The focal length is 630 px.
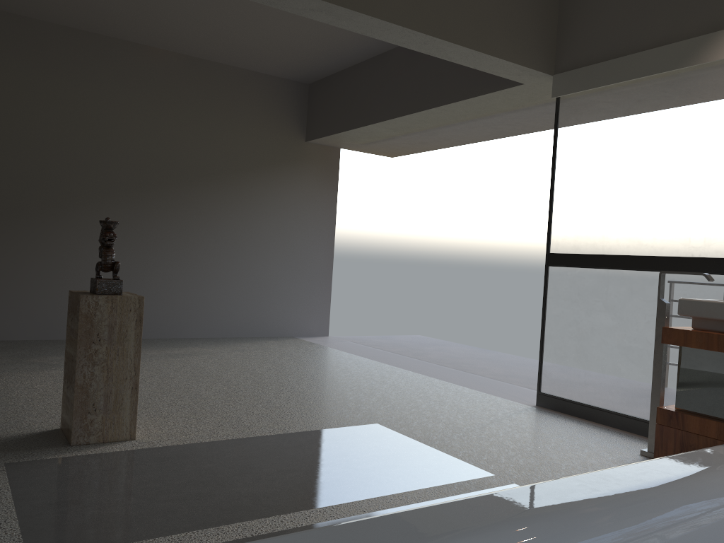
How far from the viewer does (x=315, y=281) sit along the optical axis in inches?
298

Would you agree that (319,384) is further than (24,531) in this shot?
Yes

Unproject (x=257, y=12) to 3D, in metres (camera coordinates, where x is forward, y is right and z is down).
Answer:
(5.34, -0.89, -2.15)

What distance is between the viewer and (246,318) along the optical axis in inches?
280

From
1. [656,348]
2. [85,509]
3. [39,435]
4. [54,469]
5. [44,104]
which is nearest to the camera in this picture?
[85,509]

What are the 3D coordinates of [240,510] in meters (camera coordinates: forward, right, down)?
(2.28, -0.44, 0.89)

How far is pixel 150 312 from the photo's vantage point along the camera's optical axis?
6.52 meters

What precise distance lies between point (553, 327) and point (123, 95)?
5.23 metres

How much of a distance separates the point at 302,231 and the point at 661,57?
457 centimetres

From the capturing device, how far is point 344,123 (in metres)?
6.70

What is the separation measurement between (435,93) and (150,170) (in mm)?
3031

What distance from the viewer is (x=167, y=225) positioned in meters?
6.58

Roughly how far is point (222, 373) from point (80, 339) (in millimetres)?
2054

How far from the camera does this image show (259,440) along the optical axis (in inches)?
125

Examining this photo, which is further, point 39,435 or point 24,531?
point 39,435

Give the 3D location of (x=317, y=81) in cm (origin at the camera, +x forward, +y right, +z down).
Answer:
(725, -51, -212)

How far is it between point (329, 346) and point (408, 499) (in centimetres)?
431

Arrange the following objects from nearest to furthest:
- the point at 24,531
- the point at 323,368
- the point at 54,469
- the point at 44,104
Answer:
the point at 24,531
the point at 54,469
the point at 323,368
the point at 44,104

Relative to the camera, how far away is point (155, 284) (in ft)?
21.4

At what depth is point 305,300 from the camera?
751cm

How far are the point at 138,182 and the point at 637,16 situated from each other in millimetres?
4769

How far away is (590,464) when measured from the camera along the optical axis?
3.12 m

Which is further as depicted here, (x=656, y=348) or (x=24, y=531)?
(x=656, y=348)
